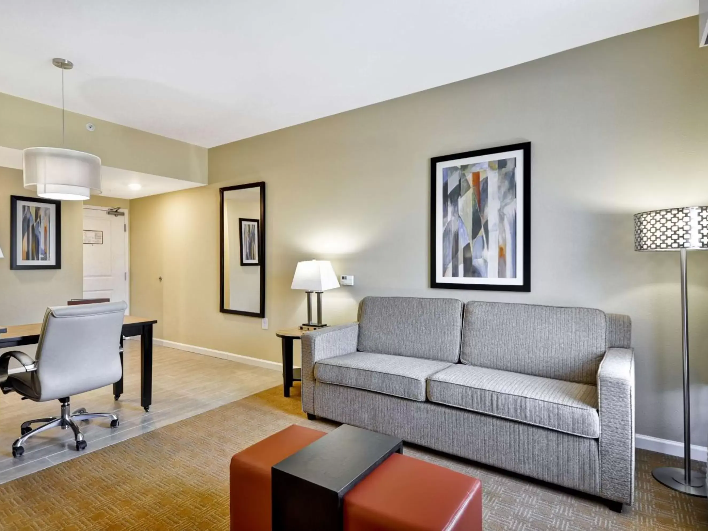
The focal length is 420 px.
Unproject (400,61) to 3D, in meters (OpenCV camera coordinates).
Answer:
(0.32, -1.41, 2.89)

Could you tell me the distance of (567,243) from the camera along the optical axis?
2.82 meters

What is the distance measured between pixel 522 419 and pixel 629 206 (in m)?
1.50

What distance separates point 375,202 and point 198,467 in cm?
243

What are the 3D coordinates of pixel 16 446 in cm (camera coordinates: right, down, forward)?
(-199, 106, 238)

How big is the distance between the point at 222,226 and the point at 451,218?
2.81 metres

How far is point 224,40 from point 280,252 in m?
2.20

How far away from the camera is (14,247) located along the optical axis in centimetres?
415

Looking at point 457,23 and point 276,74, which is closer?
point 457,23

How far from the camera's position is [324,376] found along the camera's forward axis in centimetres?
287

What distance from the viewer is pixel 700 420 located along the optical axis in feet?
7.95

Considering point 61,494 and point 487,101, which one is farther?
point 487,101

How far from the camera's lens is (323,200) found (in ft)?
13.2

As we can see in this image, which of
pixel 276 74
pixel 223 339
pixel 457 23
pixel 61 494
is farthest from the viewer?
pixel 223 339

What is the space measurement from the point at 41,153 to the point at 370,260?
2.48 m

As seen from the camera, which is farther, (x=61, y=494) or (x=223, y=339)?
(x=223, y=339)

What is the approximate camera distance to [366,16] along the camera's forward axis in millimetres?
2348

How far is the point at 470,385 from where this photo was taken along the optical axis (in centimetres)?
232

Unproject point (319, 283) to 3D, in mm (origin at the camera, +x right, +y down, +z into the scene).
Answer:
(-294, 151, 3519)

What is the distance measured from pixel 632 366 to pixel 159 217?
18.0ft

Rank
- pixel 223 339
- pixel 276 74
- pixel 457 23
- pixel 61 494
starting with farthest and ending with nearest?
pixel 223 339, pixel 276 74, pixel 457 23, pixel 61 494

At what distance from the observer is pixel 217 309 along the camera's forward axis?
4.96 meters

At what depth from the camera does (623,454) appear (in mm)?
1918
